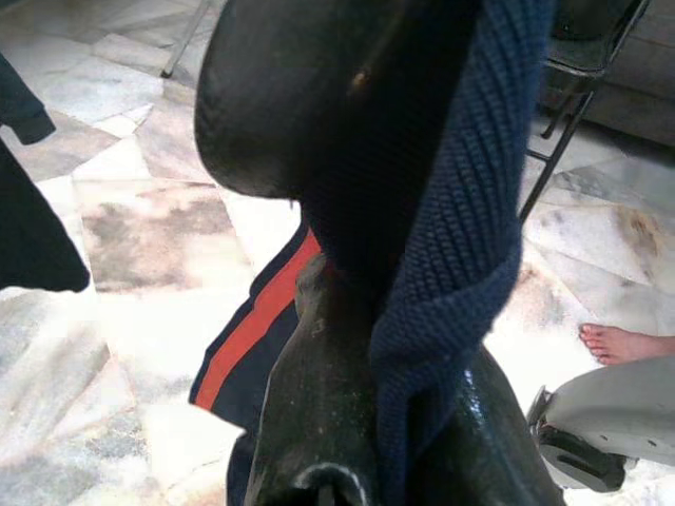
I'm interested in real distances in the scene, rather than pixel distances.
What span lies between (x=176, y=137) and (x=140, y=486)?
33.20 inches

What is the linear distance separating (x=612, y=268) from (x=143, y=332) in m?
1.099

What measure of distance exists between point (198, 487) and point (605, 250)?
107.4 cm

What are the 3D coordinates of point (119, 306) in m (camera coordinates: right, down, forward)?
(-0.450, 0.104, 0.864)

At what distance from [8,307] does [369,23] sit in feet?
3.411

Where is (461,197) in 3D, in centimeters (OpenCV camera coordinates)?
(1.7, -0.8, 6.1)

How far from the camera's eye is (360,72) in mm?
66

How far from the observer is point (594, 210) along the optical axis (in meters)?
1.166

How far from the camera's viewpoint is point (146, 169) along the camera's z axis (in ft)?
3.536

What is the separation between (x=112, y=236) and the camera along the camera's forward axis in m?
0.956

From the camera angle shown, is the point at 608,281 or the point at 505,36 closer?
the point at 505,36

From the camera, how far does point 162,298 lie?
2.890 feet

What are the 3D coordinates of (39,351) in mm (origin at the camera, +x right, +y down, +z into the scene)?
(-571, 182, 803)

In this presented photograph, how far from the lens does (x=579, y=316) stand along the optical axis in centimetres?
96.9

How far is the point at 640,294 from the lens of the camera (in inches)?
40.23

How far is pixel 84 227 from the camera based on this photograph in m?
0.964

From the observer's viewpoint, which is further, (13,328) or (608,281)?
(608,281)

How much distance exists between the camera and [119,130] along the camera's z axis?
1.149 meters

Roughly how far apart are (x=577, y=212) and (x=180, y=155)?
107.8 cm

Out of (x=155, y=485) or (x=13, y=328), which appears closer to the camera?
(x=155, y=485)

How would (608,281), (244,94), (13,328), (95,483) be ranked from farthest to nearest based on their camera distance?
(608,281)
(13,328)
(95,483)
(244,94)

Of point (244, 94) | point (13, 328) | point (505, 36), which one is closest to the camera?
point (505, 36)

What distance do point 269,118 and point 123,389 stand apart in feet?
2.767
